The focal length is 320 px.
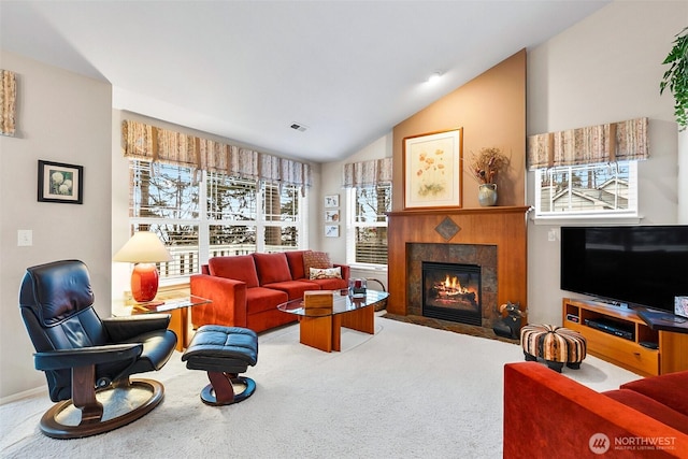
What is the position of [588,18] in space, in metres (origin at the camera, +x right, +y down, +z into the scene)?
(2.64, -2.28, 3.42)

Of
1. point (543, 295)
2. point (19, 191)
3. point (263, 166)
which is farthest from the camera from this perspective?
point (263, 166)

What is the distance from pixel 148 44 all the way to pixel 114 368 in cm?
239

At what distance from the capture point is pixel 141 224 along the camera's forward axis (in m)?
3.60

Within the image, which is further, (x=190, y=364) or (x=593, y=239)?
(x=593, y=239)

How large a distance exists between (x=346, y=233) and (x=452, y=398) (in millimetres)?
3582

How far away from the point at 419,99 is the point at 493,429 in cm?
374

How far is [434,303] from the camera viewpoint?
4395mm

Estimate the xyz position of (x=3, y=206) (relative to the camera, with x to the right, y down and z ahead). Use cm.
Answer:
(-238, -16, 221)

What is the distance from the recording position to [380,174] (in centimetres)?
507

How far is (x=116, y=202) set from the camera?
339 cm

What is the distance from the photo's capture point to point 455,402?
220cm

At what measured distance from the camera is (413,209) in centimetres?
452

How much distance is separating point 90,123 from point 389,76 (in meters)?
2.93

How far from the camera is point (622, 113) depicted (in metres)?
3.24

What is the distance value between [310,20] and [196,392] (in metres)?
3.08

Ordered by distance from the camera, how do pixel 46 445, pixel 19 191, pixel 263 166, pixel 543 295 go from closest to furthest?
pixel 46 445 → pixel 19 191 → pixel 543 295 → pixel 263 166

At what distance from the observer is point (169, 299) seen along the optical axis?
313 cm

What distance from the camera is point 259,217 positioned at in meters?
5.03

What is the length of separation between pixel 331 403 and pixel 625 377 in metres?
2.41

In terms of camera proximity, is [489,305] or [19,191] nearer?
[19,191]

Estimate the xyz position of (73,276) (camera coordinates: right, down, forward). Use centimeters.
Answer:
(-185, 32, 217)

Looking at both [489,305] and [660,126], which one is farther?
[489,305]
